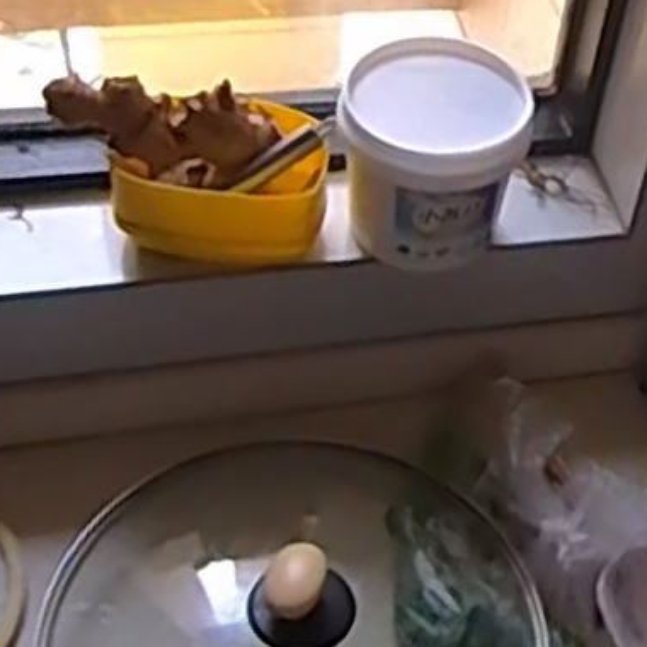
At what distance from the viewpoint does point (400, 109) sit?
0.795 meters

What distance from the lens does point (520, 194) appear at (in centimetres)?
90.4

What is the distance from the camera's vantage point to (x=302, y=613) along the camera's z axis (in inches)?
28.29

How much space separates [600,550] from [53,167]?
478 mm

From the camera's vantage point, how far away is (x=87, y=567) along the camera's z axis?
874 mm

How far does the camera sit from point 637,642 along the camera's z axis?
80.0 centimetres

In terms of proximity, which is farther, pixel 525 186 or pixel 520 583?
pixel 525 186

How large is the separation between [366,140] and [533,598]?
0.328m

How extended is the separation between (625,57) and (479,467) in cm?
32.5

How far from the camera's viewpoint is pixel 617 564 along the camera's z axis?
802 mm

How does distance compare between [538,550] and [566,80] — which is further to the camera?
[566,80]

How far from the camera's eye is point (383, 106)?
2.611ft

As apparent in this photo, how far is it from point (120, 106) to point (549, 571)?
0.420m

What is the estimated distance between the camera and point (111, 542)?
0.890 m

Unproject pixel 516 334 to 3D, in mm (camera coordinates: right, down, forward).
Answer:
(158, 9, 964)

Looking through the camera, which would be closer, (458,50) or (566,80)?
(458,50)

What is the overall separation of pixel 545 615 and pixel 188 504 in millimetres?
287

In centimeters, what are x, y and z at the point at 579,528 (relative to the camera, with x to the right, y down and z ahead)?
(17.5, 14.0, 80.0)

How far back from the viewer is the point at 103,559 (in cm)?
88.0

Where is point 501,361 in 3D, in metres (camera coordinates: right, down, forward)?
(0.144, 0.031, 0.957)

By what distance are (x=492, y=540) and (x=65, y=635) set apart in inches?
11.85
